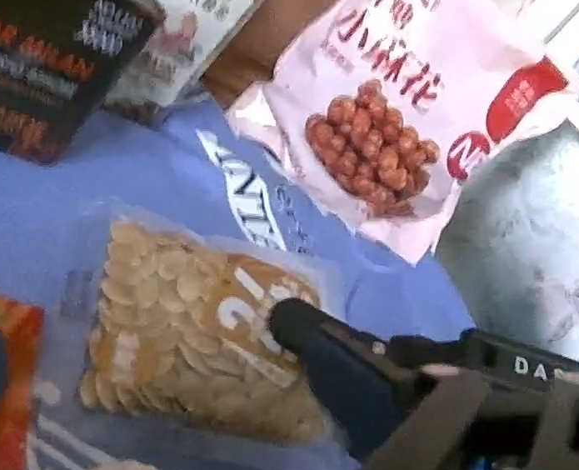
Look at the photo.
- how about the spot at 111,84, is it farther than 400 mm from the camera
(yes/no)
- No.
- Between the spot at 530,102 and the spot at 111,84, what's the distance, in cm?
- ~38.9 cm
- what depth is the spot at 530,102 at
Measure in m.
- It's roughly 0.505 m from the lens.
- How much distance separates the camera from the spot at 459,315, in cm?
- It's about 55.8 cm away.
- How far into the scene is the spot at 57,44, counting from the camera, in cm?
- About 21.4 cm.
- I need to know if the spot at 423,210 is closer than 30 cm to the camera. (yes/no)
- No.
